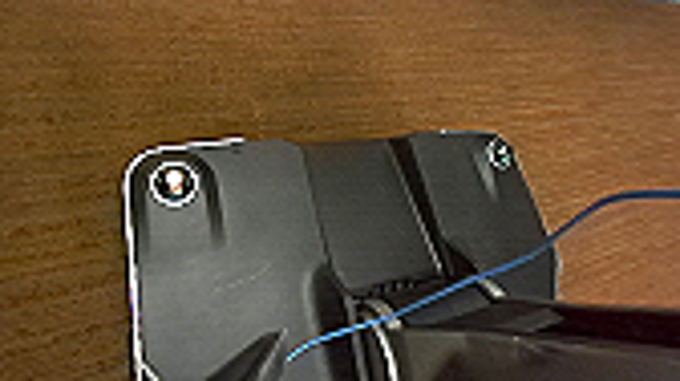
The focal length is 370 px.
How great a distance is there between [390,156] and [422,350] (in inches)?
14.25

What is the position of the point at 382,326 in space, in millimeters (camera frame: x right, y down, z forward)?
(45, 143, 387)

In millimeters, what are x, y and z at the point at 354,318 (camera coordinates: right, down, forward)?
(17, 146, 421)

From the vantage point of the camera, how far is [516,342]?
262mm

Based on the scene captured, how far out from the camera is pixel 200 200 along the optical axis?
45.2 cm

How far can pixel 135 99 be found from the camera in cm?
58.4

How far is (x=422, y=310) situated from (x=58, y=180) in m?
0.49

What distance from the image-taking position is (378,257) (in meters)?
0.54

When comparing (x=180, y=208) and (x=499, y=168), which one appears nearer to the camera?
(x=180, y=208)

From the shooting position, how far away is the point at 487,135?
68.3cm

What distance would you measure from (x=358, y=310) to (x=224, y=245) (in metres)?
0.18

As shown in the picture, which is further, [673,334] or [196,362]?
[196,362]

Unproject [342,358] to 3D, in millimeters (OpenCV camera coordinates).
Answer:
(3, 192, 418)

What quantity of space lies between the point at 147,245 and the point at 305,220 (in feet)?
0.62

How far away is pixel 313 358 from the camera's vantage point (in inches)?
16.48

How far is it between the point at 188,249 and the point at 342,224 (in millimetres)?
213

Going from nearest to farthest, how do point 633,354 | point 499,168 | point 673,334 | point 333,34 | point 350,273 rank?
point 633,354 < point 673,334 < point 350,273 < point 499,168 < point 333,34

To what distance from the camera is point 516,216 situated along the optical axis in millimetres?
638

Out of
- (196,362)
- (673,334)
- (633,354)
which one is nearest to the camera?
(633,354)

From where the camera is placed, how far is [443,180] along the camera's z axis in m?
0.60

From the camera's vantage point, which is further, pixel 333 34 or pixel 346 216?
pixel 333 34

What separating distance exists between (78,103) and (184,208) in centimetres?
29.1

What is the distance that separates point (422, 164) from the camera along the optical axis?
598 millimetres
